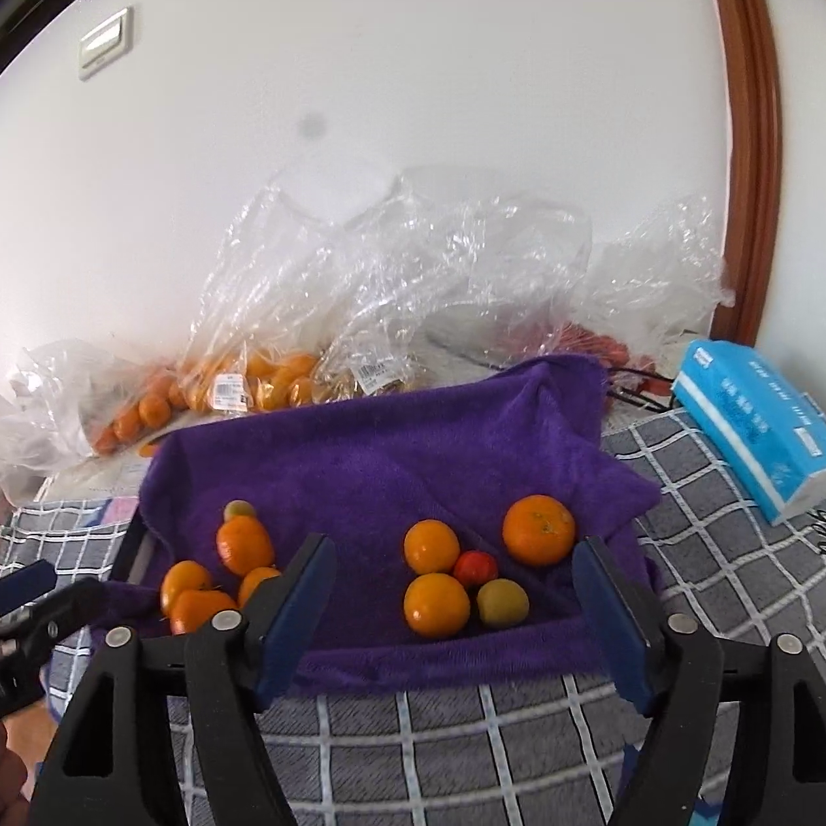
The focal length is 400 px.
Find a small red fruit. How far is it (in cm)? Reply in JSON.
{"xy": [474, 568], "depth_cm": 20.5}
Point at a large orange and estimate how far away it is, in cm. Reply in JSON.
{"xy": [539, 532], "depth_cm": 21.1}
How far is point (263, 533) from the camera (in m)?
0.221
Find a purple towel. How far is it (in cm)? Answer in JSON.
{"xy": [368, 467], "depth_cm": 29.7}
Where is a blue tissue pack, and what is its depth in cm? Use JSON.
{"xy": [790, 459], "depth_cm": 19.6}
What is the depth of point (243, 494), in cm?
28.3
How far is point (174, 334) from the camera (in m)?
0.406
